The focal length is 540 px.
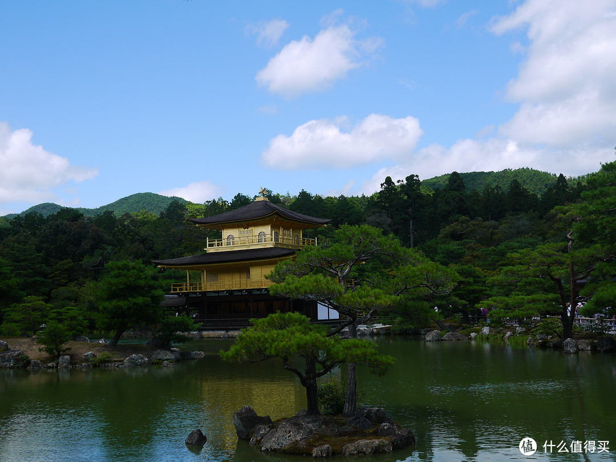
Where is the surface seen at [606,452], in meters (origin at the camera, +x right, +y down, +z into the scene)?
(4.84, 3.60, 8.70)

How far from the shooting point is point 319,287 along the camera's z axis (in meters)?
9.71

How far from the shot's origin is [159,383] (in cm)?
1772

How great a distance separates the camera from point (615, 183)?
19469mm

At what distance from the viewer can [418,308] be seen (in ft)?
39.4

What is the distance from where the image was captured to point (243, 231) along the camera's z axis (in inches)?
1542

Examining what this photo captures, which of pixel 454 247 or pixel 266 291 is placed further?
pixel 454 247

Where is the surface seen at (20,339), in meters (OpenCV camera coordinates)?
(-13.34, 5.05, 24.89)

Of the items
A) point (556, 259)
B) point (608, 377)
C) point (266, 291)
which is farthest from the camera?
point (266, 291)

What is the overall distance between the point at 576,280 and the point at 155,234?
45136mm

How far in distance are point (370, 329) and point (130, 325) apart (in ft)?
61.1

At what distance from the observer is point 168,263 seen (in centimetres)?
3791

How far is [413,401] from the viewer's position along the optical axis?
13398 mm

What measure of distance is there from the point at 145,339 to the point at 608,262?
28.3 m

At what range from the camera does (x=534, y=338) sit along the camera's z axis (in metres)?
25.8

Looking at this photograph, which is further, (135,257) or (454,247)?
(135,257)

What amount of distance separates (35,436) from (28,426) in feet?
3.73

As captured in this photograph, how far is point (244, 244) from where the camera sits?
1518 inches

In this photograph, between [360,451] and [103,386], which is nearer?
[360,451]

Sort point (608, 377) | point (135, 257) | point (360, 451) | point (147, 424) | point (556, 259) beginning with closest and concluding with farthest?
1. point (360, 451)
2. point (147, 424)
3. point (608, 377)
4. point (556, 259)
5. point (135, 257)

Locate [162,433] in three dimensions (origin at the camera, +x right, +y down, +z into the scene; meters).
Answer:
(-2.95, 4.13, 10.91)

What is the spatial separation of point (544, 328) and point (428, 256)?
28.0m

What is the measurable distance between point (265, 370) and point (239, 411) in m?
9.94
